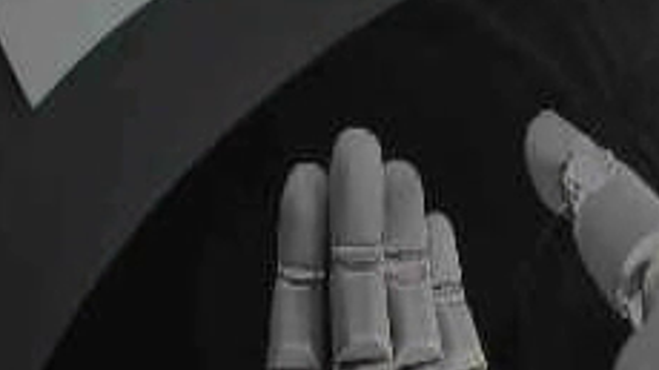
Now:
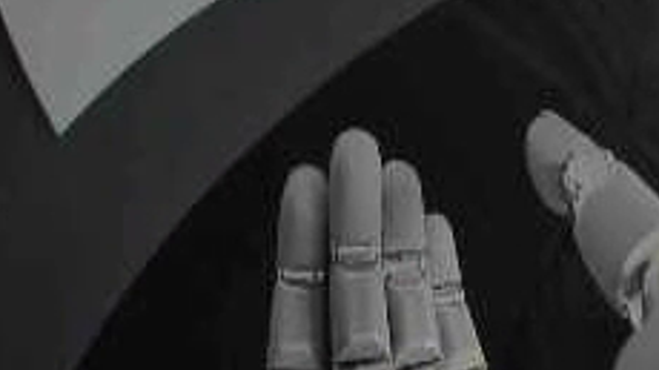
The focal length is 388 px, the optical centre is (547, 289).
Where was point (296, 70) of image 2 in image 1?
[284, 45]
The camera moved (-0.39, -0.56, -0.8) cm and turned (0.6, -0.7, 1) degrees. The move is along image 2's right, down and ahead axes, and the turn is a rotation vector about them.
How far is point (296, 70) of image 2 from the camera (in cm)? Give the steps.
Same point in image 1: (284, 45)
Lens distortion: too large to triangulate
Depth ≈ 21.5 cm
